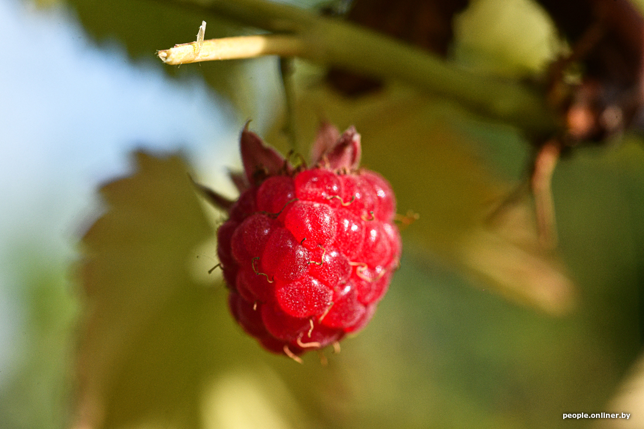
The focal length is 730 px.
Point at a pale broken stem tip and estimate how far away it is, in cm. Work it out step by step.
Position in the image: (232, 48)
Endpoints: (157, 53), (301, 43)
Size in pixels = √((301 − 157)² + (53 − 43)²) = 144 px
Actual size ≈ 1.3 cm
Distance = focal length × actual size / size in pixels = 730 × 1.3 / 144 = 6.6 cm
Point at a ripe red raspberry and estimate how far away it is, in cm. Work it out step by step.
Position in the image: (307, 243)
Endpoints: (294, 357), (322, 127)
Size in pixels = √((322 − 294)² + (357 − 127)²) = 232 px
Actual size ≈ 2.4 cm
Distance = focal length × actual size / size in pixels = 730 × 2.4 / 232 = 7.6 cm
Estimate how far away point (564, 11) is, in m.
0.105
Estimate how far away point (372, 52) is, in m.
0.094
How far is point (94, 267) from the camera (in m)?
0.100
